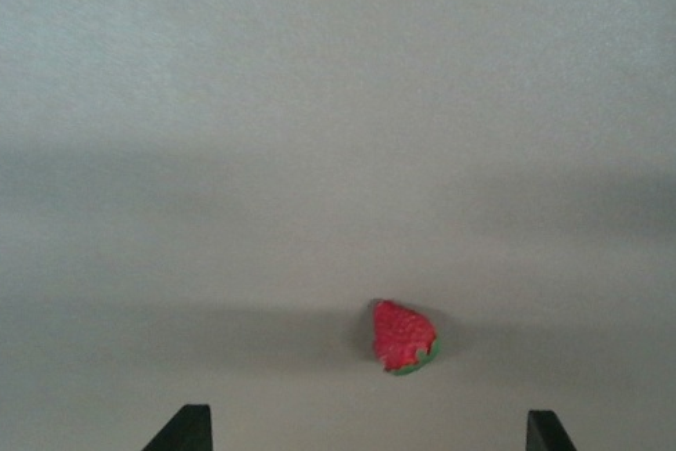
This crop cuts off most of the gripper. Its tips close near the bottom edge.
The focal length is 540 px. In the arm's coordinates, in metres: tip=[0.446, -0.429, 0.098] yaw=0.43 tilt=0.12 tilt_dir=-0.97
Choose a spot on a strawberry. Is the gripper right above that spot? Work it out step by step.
Strawberry: pixel (407, 345)
Where the gripper would land: (378, 328)
Gap right in the image ≈ 0.014 m
Gap up in the image ≈ -0.006 m
Image right, in the arm's axes = (cos(yaw), sin(yaw)) = (cos(0.43), sin(0.43)) = (0.909, 0.417)
Image up, in the arm's axes = (-sin(yaw), cos(yaw)) = (-0.417, 0.909)
Move = gap right · image right + gap up · image up = 0.014 · (0.909, 0.417) + (-0.006) · (-0.417, 0.909) = (0.015, 0.000) m
Goal = tip + move = (0.446, -0.429) + (0.015, 0.000) = (0.461, -0.429) m
Distance to move = √(0.015² + 0.000²) = 0.015 m
Lined up (within 0.02 m)? 0.015 < 0.02, so yes
